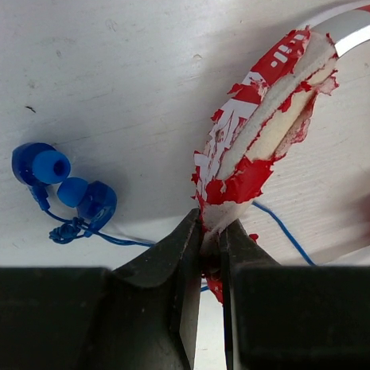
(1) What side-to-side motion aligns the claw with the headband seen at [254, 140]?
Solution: With respect to the gripper tips, the lateral displacement of the headband seen at [254, 140] is 1.5 centimeters to the right.
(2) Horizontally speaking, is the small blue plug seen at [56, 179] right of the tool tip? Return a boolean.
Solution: false
